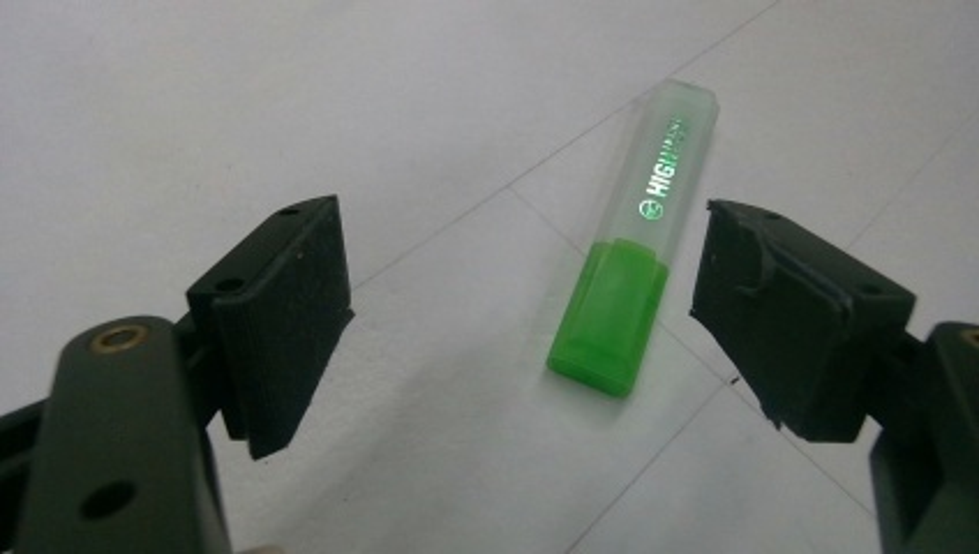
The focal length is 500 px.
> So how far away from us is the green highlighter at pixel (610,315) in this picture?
5.4 in
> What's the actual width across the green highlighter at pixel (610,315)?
0.9 in
